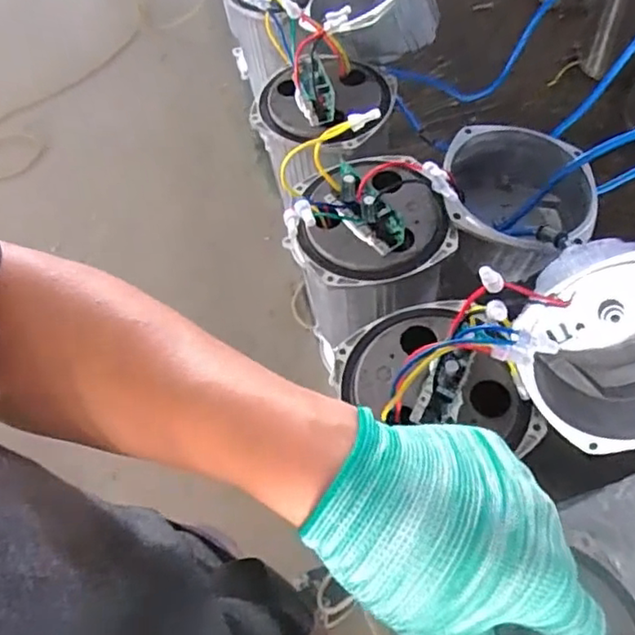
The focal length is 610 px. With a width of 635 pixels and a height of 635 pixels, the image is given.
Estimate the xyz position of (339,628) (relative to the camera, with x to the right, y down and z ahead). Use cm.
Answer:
(4.8, 60.3, 126.1)

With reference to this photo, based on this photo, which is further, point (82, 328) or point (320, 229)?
point (320, 229)

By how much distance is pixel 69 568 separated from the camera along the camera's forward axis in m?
0.27

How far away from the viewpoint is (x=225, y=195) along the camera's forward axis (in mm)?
2059

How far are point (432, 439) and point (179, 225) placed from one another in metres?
1.95

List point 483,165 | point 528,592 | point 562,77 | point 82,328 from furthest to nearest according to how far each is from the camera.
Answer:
point 562,77, point 483,165, point 82,328, point 528,592

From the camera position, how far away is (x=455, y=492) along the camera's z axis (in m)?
0.26

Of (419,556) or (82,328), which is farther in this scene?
(82,328)

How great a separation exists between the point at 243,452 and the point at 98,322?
0.10 metres

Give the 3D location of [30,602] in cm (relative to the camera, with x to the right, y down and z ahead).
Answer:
(-10.4, 10.3, 24.2)

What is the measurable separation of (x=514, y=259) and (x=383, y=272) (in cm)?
11.3

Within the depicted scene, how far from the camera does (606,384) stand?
1.496ft

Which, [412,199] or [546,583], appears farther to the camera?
[412,199]

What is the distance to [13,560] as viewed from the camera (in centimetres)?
24.4

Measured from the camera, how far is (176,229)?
2137 millimetres

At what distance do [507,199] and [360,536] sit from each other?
422 millimetres

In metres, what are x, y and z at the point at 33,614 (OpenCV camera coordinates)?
(-0.102, 0.106, 0.241)

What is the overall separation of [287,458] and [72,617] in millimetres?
102

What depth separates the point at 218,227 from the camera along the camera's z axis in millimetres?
2085

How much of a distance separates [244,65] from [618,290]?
0.77 meters

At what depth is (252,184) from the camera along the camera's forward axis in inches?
79.34

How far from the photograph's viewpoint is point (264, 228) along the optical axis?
6.559 ft

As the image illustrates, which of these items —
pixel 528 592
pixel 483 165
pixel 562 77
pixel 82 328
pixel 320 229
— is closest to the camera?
pixel 528 592
